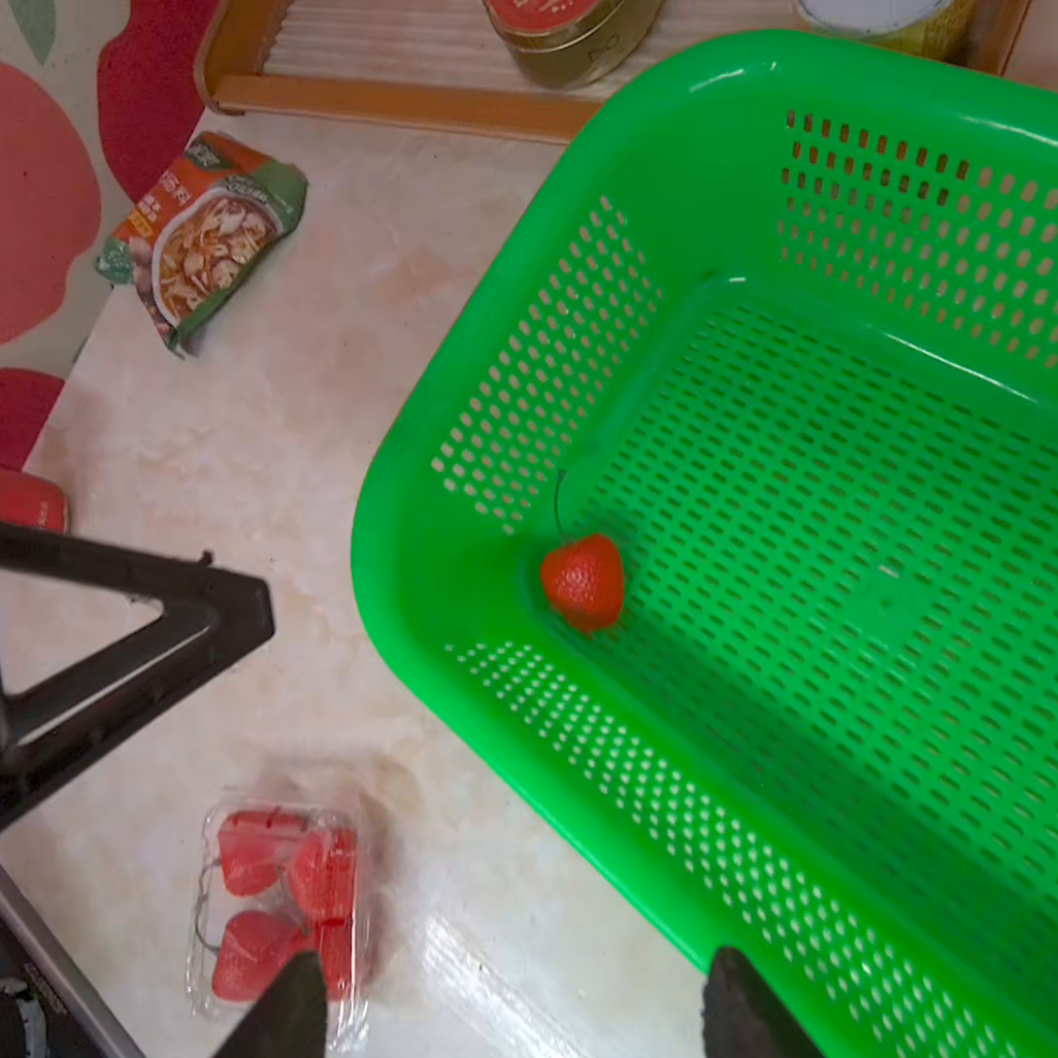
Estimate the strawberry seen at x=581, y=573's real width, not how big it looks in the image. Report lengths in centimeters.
3.6 centimetres

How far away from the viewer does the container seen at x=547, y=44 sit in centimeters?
39.2 centimetres

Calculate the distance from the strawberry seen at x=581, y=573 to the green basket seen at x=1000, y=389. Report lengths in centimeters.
19.0 centimetres

